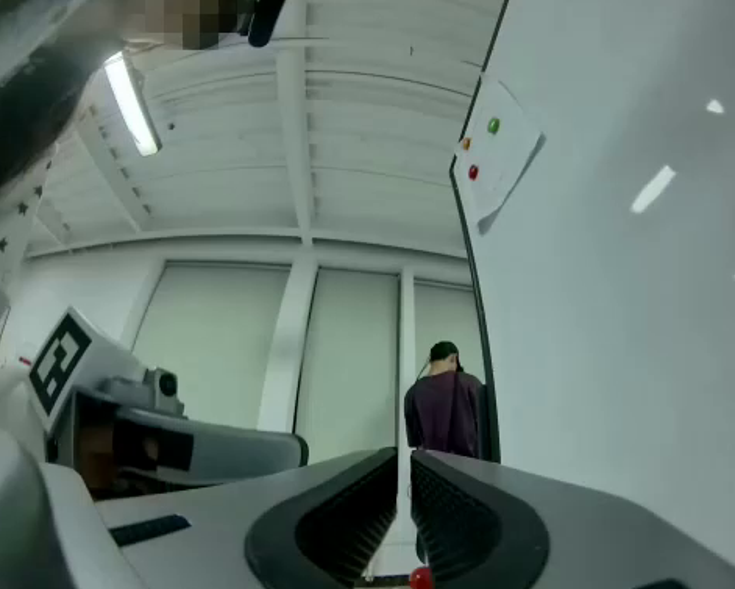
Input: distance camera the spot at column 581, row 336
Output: Approx. 0.15 m
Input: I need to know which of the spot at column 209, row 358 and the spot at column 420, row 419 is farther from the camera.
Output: The spot at column 209, row 358
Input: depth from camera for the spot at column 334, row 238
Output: Approx. 2.16 m
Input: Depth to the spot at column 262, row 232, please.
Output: Approx. 2.17 m
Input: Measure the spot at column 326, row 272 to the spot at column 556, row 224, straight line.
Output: Approx. 2.22 m
